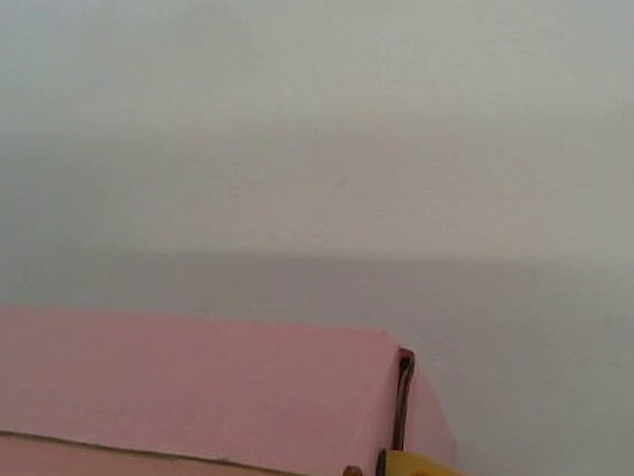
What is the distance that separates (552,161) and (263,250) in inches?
4.64

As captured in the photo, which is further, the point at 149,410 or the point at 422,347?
the point at 422,347

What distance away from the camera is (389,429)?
0.310ft

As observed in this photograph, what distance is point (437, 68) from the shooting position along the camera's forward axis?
0.258 m

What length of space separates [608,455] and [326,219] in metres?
0.131

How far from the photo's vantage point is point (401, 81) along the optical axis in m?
0.260

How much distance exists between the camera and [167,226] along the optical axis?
0.257m

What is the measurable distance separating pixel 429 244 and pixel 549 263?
0.143 feet

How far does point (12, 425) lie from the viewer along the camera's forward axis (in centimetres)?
9.9

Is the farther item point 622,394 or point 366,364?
point 622,394

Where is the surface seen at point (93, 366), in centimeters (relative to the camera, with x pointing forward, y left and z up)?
(10.7, 3.9, -2.3)

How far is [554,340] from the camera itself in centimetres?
18.9

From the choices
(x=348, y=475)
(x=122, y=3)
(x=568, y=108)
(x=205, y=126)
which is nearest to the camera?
(x=348, y=475)

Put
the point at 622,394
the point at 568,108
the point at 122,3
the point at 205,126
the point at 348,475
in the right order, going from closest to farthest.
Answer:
the point at 348,475, the point at 622,394, the point at 568,108, the point at 205,126, the point at 122,3

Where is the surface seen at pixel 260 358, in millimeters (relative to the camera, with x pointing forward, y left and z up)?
(100, 9, -20)

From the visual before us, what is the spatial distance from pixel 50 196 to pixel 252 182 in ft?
0.323

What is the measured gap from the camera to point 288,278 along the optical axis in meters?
0.228

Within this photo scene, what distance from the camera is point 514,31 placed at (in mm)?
257

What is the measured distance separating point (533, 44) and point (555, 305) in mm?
121

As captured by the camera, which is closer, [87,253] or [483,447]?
[483,447]

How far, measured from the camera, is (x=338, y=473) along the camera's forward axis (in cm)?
7.7

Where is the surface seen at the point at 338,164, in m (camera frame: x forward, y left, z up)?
(0.248, -0.010, 0.030)
